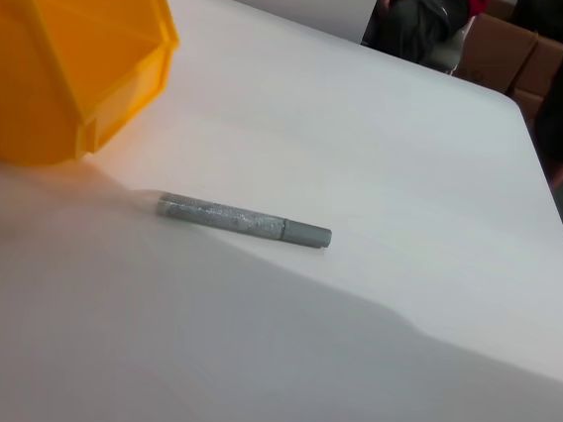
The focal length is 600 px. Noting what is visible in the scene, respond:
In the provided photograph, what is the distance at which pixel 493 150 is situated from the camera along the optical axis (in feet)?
1.94

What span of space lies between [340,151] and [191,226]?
6.91 inches

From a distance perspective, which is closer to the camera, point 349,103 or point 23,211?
point 23,211

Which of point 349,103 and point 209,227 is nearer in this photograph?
point 209,227

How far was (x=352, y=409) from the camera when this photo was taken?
301mm

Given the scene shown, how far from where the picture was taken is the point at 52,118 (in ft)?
1.09

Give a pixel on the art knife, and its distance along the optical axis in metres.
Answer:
[244,221], 0.378 metres

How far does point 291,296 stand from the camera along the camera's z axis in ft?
1.15

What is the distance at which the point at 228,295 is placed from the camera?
33.7 cm

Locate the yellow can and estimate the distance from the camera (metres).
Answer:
(56, 66), 0.310 metres

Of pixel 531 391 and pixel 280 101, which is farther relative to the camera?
pixel 280 101

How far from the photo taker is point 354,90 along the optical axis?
606 mm

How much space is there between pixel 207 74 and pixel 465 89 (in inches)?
12.45

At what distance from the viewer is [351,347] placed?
0.33 m

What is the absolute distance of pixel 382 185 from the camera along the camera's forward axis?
0.48 meters

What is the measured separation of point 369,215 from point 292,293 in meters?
0.11

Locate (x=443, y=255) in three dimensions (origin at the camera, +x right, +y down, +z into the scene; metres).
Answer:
(0.114, 0.031, 0.428)

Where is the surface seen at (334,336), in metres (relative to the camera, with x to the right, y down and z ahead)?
(0.030, 0.070, 0.337)

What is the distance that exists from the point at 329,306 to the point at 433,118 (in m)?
0.32
